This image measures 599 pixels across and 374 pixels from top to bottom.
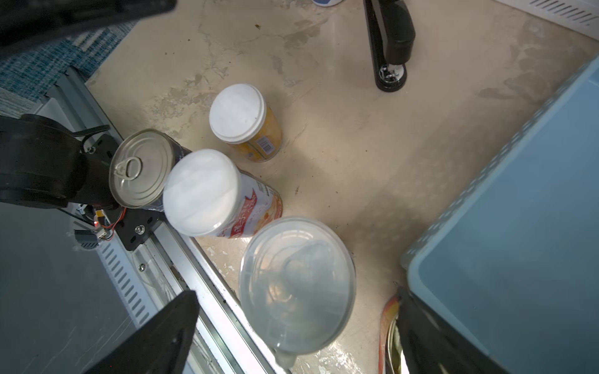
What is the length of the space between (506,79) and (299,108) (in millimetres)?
249

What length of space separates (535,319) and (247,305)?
0.268 m

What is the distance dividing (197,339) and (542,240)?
390mm

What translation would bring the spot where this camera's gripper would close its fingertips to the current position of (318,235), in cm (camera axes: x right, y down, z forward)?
(1.2, -2.3, 2.7)

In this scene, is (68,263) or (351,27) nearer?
(351,27)

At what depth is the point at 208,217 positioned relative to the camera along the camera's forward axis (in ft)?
0.520

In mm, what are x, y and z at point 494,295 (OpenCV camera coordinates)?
(195, 101, 206)

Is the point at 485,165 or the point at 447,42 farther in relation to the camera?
the point at 447,42

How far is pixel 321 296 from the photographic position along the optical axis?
0.370 ft

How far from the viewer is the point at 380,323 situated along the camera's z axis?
0.733 ft

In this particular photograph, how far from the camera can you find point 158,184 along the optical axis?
19.8 centimetres

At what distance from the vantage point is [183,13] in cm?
40.2

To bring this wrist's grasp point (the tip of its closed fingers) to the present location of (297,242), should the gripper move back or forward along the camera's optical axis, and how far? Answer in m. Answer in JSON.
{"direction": "forward", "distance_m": 0.027}

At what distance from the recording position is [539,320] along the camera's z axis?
195 mm

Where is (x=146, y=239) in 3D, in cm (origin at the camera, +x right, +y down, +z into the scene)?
(-22.1, 7.5, 31.0)

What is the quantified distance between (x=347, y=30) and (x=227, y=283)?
37.3 centimetres

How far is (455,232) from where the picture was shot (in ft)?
0.732

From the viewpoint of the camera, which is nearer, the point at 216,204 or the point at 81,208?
the point at 216,204

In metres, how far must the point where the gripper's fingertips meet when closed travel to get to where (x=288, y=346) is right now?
0.032

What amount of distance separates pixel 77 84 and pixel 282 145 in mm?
472

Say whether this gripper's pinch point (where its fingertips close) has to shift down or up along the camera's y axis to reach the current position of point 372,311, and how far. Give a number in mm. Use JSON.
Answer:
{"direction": "down", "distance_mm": 76}

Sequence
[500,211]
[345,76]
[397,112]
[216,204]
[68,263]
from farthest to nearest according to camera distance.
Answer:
[68,263]
[345,76]
[397,112]
[500,211]
[216,204]

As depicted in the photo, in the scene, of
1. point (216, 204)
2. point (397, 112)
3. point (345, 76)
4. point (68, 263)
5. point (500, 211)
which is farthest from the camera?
point (68, 263)

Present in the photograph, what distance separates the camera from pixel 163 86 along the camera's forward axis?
0.373 m

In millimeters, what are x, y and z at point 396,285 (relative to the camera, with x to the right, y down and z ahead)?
(110, 101, 228)

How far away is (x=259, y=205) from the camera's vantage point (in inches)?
7.95

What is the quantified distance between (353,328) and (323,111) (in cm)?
25.1
